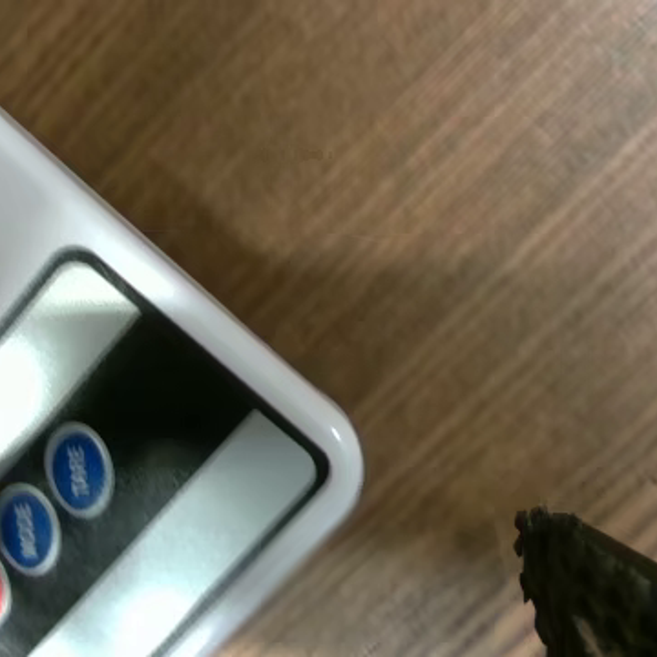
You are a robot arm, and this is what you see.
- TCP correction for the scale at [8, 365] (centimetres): 4.0 left, 2.6 up
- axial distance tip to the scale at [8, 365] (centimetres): 1.1
